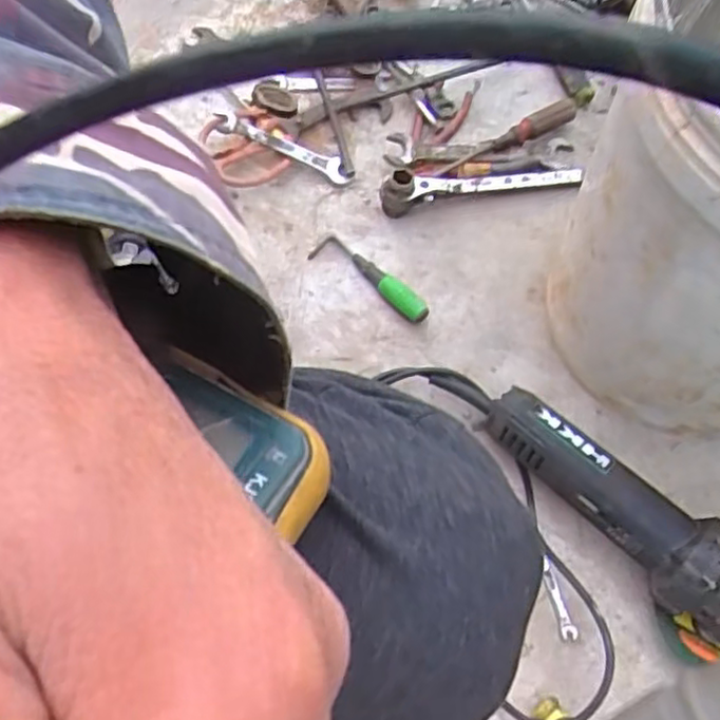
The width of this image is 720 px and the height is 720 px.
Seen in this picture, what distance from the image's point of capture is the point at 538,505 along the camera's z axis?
654 millimetres

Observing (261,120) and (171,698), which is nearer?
(171,698)

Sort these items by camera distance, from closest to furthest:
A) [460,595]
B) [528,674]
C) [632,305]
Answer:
[460,595]
[632,305]
[528,674]

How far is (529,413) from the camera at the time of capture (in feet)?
2.05

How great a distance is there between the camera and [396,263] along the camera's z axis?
768mm

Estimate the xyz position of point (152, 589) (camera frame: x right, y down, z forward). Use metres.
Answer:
(-0.026, 0.028, 0.091)

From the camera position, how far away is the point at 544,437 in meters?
0.62

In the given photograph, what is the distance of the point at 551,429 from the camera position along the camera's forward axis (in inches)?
24.47

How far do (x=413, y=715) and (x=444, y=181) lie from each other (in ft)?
1.97

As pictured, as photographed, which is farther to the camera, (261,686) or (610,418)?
(610,418)

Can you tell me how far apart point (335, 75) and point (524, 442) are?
1.451 feet

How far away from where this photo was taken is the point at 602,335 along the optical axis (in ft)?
2.03

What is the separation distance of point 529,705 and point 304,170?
0.55 metres

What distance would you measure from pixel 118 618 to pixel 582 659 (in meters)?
0.61

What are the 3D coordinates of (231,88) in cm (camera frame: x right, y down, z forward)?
(-14.0, -29.6, 80.2)

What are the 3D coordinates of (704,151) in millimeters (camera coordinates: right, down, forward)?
(186, -112, 397)

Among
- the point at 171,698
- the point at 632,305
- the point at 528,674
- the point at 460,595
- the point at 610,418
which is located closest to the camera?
the point at 171,698

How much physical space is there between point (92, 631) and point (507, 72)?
2.646 ft

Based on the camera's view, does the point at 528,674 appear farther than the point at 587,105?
No

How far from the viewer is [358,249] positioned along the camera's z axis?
755mm

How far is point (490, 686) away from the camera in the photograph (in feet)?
0.81

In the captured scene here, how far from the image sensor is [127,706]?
3.38 inches
